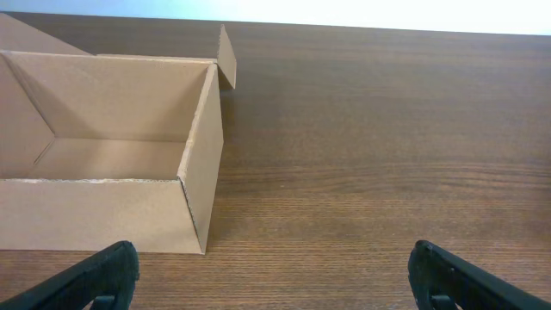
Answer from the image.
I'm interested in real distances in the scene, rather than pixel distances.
How far do you reckon pixel (442, 128) is from pixel (417, 178)? Reply in plain English. -> About 0.109 metres, straight-line.
Which one is deeper in the image, pixel (482, 133) or pixel (519, 260)? Reply in plain English. -> Pixel (482, 133) sits farther back.
Tell me if pixel (501, 239) is farther away than pixel (442, 128). -> no
How far back from the lens is pixel (417, 178)? Reply in plain English. -> Maybe 0.304 metres.
Tell me the distance from the viewpoint to pixel (111, 61). Reply in plain English. -> It's roughly 0.248 metres from the lens.
camera to pixel (318, 260) distance pls
Reply in plain English. -> 0.235 metres or so.
